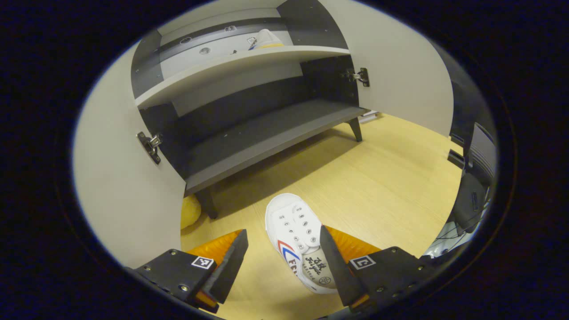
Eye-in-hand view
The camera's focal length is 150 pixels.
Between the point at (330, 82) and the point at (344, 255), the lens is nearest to the point at (344, 255).
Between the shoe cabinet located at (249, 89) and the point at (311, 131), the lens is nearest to the point at (311, 131).
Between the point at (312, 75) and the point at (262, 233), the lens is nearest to the point at (262, 233).
